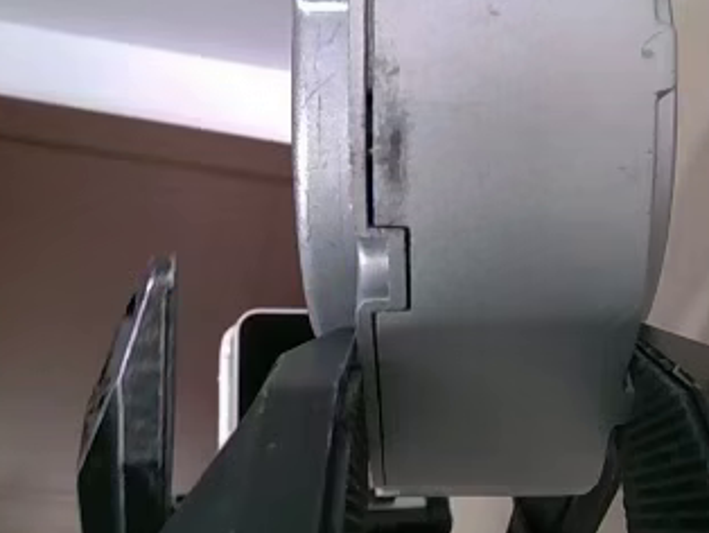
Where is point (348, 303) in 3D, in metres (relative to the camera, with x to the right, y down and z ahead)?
(0.000, 0.004, 0.092)

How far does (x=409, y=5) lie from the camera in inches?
3.24

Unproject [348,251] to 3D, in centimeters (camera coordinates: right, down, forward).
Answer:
(0.0, -0.1, 9.1)

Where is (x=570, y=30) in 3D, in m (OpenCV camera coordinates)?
(0.020, -0.022, 0.081)

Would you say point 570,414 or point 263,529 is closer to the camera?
point 263,529

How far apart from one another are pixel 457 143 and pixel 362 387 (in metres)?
0.024

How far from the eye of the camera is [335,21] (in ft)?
0.317

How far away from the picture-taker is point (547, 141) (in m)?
0.081

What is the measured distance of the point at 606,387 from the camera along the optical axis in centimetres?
8.9

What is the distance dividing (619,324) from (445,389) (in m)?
0.018

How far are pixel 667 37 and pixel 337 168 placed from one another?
3.5 centimetres

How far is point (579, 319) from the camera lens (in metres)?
0.085

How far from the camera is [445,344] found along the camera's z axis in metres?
0.086

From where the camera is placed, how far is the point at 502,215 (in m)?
0.082

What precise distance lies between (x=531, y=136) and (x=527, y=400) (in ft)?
0.089

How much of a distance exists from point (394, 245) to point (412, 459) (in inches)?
1.01

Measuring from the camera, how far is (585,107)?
0.081m

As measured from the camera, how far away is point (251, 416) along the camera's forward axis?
0.075m
